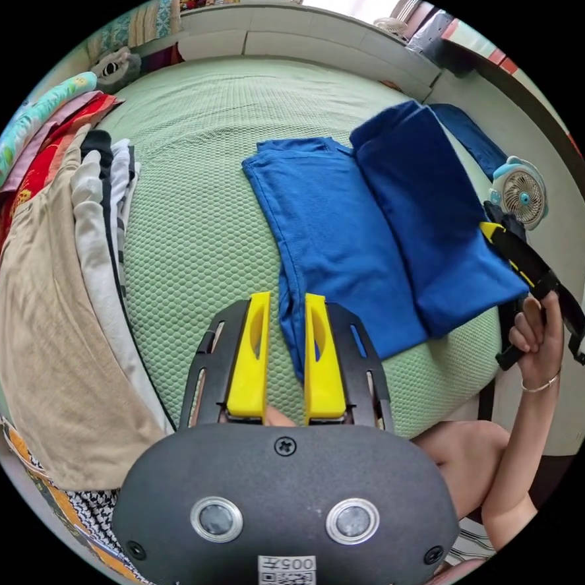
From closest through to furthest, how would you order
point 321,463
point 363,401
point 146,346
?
point 321,463 < point 363,401 < point 146,346

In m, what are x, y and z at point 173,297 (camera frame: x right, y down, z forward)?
(-0.118, 0.003, 0.162)

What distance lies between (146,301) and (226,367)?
0.15 metres

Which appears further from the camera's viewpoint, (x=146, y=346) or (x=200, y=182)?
(x=200, y=182)

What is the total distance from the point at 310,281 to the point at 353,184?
172 millimetres

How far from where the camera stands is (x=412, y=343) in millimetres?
202

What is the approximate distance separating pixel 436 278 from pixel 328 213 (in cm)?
16.1

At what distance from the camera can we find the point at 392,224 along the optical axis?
234mm

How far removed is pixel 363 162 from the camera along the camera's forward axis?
24.5 centimetres

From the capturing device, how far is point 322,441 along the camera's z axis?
45mm

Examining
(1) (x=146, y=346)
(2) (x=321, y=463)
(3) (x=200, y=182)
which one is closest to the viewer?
(2) (x=321, y=463)

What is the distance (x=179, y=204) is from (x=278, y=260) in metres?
0.14

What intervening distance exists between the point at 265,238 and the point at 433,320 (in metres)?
0.23

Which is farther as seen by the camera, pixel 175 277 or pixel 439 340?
pixel 439 340

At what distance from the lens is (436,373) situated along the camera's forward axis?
0.648ft

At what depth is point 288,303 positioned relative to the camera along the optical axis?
0.18 metres

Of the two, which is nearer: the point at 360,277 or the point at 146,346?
the point at 146,346

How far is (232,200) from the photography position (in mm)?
197

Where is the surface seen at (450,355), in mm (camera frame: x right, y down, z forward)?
(241, 90, 209)

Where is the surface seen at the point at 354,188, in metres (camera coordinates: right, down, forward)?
(0.090, -0.152, 0.241)

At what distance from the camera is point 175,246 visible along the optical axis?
172 millimetres

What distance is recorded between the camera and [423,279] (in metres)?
0.21

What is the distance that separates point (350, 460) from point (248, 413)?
39 mm
